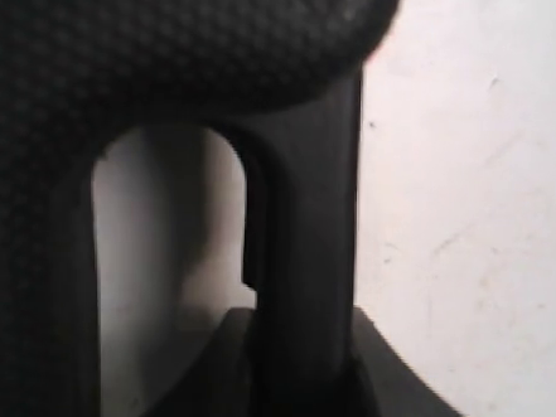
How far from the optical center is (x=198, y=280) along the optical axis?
0.127 metres

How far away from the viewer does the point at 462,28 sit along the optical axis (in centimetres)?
13.0

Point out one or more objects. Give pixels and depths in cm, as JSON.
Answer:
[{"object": "textured lid", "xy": [80, 27], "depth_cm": 6.6}]

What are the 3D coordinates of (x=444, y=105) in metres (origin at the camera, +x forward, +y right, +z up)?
(0.132, 0.036, 0.022)

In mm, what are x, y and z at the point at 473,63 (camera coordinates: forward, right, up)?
(132, 41, 31)

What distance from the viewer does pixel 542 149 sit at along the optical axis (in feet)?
0.458

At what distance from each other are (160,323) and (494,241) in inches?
3.03

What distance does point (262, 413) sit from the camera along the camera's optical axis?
97 mm

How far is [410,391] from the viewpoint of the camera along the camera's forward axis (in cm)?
8.6

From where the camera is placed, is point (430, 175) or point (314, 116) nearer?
point (314, 116)

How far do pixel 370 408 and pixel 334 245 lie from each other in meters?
0.024

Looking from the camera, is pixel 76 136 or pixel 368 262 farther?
pixel 368 262

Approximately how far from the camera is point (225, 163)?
123 millimetres

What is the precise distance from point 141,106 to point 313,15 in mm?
22

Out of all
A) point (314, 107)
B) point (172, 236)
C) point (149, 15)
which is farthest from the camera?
point (172, 236)

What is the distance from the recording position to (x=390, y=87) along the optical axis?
0.422 ft

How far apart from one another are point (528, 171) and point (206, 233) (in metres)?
0.074

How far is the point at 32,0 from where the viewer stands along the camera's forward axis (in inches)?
2.56
